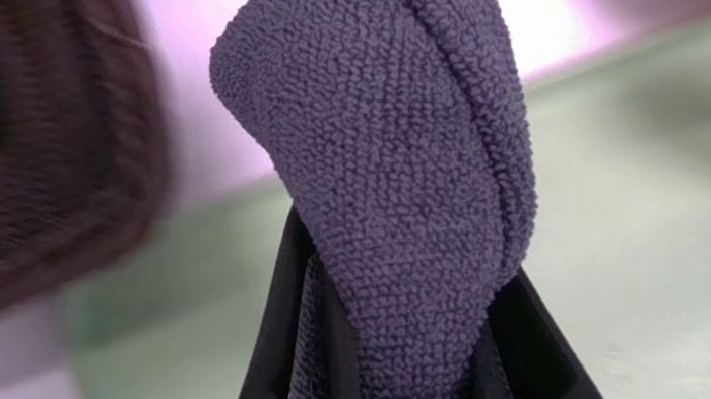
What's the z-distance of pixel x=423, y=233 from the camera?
8.5 cm
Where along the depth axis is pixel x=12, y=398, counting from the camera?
28.2 cm
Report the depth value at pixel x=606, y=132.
28.3 cm
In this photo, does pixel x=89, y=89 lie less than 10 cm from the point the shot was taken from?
No
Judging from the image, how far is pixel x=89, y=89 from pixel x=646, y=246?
25.0 cm
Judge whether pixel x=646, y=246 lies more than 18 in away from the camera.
No
